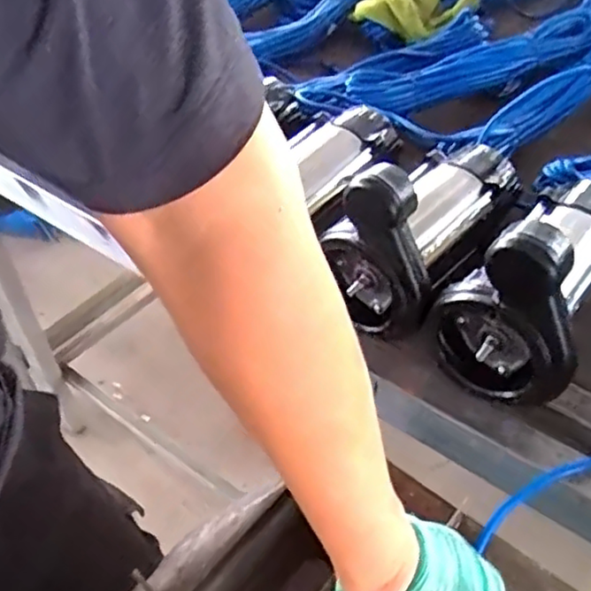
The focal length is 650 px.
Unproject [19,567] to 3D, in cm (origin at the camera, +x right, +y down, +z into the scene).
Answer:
(-23.0, 22.7, 52.7)

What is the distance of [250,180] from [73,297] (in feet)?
5.49

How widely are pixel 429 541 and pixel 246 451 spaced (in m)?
1.24

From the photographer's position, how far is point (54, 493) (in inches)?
21.05

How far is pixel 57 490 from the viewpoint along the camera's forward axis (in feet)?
1.77

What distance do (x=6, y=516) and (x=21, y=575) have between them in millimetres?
74

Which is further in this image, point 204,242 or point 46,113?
point 204,242

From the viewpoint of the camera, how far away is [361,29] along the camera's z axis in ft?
3.58

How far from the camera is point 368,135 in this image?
73.5 cm

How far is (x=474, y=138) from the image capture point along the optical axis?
80.6 centimetres

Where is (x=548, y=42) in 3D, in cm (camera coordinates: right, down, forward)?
(34.0, -34.0, 88.8)

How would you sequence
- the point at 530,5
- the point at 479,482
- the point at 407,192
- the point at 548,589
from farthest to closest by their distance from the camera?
the point at 530,5
the point at 479,482
the point at 407,192
the point at 548,589

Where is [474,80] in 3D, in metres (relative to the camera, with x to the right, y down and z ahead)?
(0.262, -0.316, 0.963)

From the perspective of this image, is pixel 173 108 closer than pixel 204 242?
Yes

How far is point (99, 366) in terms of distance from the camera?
169.0 cm

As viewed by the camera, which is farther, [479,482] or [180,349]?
[180,349]

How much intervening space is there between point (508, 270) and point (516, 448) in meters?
0.16

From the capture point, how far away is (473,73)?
95.4 centimetres

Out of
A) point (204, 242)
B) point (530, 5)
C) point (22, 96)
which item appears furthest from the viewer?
point (530, 5)

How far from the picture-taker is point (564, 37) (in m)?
0.88

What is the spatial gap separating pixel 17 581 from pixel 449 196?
1.779ft

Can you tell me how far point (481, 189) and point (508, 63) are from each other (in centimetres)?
34.4

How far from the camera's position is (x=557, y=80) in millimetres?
765
